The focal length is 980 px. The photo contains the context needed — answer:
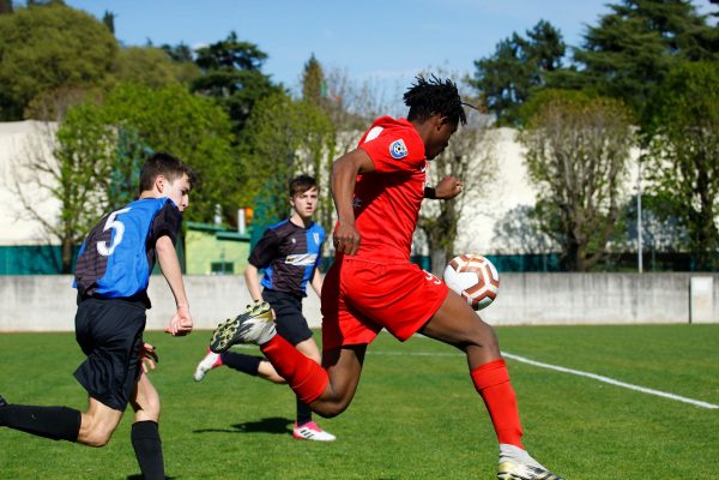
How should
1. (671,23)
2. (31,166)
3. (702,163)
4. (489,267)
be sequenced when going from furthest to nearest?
1. (671,23)
2. (31,166)
3. (702,163)
4. (489,267)

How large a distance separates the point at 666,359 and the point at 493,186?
30.5 m

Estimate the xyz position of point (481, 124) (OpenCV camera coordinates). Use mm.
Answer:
(4780, -4544, 38438)

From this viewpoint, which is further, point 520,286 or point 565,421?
point 520,286

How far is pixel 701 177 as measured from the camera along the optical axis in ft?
114

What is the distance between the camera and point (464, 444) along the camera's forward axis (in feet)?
25.6

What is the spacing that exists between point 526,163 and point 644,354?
940 inches

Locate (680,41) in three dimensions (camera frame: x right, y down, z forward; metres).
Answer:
(20.76, -12.84, 63.34)

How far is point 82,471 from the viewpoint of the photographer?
6980 millimetres

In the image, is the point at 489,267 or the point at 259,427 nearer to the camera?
the point at 489,267

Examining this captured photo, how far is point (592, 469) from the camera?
21.8 ft

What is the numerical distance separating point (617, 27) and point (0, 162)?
1581 inches

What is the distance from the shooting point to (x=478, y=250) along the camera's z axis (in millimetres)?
42219

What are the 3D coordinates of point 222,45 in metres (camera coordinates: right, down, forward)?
(-8.90, -12.64, 63.47)

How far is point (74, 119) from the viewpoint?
37531 mm

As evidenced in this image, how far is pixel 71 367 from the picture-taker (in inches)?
598

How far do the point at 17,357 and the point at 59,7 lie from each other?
2180 inches

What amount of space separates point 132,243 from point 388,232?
1.48 m

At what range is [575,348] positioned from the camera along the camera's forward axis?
60.0ft

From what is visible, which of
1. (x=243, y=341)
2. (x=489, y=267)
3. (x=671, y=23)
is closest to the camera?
(x=243, y=341)

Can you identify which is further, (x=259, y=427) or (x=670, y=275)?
(x=670, y=275)

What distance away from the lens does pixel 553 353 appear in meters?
17.2

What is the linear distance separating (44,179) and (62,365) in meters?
33.1
